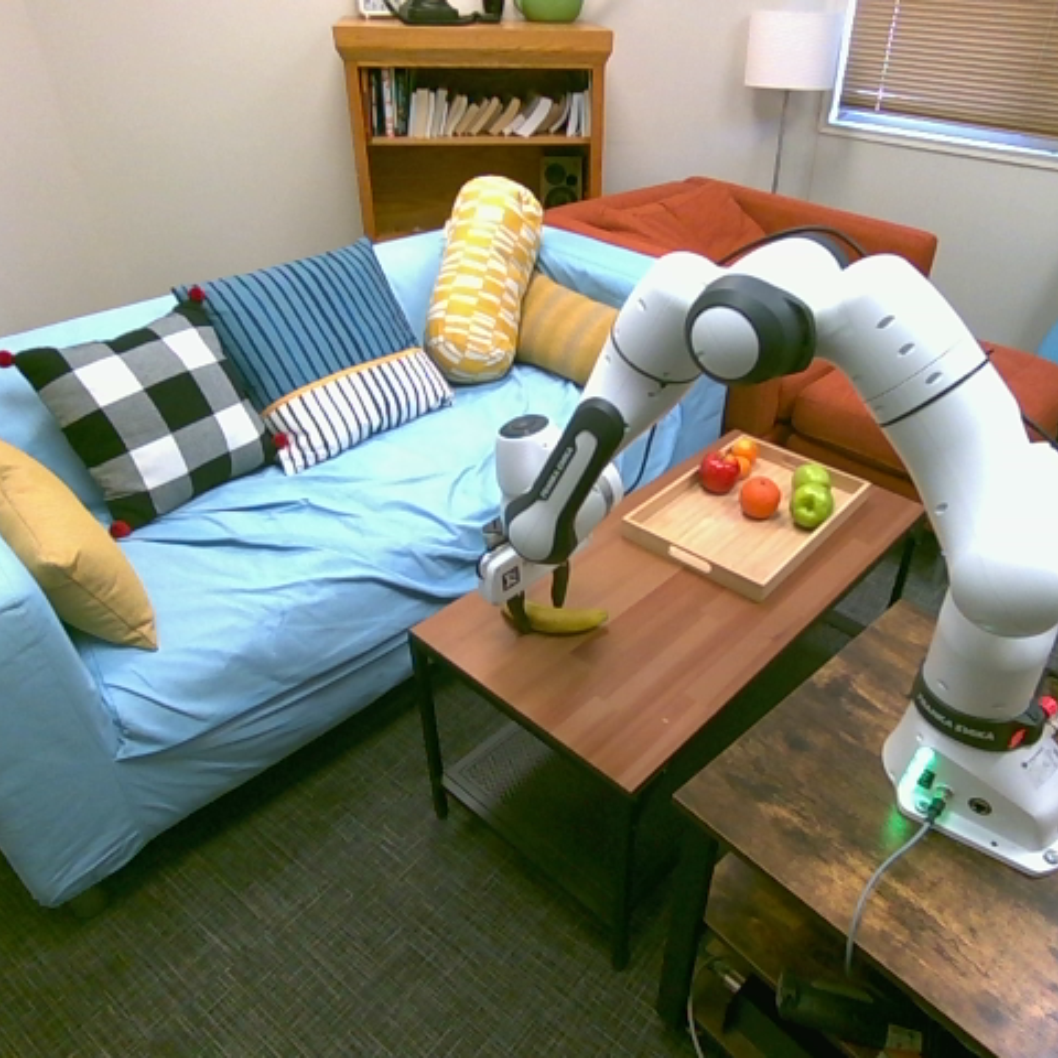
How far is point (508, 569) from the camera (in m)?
1.23
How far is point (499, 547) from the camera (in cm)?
121.5
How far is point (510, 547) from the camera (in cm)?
123.3
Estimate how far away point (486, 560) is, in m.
1.21
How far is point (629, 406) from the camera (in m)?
0.97
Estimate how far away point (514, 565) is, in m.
1.24
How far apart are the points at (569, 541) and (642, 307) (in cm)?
30.0
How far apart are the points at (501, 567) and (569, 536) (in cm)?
18.5
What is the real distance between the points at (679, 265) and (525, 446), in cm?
33.9
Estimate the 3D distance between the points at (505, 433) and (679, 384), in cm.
27.9
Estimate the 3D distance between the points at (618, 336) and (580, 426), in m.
0.11
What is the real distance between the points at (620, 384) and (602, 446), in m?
0.07
